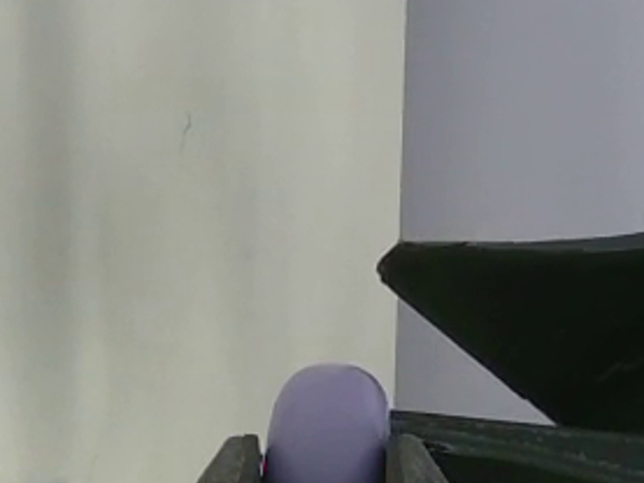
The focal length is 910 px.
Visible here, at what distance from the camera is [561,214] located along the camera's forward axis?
0.740 m

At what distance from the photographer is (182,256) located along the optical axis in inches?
14.49

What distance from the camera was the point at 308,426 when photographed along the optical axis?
0.140 m

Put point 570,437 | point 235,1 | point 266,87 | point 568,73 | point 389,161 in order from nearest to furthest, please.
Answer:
point 570,437, point 235,1, point 266,87, point 389,161, point 568,73

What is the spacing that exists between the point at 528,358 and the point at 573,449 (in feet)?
0.332

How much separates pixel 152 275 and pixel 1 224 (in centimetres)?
9.1

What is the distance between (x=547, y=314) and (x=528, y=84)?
51.3 centimetres

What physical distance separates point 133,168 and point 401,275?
0.383ft

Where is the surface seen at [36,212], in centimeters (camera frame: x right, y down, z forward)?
(-8.6, -0.8, 27.5)

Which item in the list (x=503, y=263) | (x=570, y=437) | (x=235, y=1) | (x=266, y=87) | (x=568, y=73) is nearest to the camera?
(x=570, y=437)

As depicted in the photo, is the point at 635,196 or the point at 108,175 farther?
the point at 635,196

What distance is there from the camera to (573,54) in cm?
73.1

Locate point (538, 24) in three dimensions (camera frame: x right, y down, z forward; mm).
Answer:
(172, -171, 738)

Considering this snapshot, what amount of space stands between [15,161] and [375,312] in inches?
16.74

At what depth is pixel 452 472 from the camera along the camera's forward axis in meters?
0.175

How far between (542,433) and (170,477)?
0.225 m

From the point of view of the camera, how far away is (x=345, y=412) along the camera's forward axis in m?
0.142

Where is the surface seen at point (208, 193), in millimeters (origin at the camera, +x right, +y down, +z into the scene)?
(-48, -19, 389)

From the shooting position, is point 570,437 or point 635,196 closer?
point 570,437

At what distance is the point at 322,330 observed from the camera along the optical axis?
0.547m

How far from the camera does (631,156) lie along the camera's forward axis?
0.721 metres

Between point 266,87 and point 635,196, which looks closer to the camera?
point 266,87

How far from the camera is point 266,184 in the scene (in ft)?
1.479
